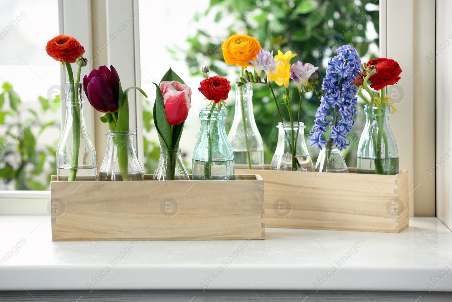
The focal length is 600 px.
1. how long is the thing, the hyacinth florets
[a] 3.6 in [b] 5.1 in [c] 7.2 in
c
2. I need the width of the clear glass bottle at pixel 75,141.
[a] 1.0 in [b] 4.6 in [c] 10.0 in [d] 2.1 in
d
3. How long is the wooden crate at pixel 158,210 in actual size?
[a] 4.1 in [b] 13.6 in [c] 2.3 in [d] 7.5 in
b
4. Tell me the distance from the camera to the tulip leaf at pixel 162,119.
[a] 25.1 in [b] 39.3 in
b
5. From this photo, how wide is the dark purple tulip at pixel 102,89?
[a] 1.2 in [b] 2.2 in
b
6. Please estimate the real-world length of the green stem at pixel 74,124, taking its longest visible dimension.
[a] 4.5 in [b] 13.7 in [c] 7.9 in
c
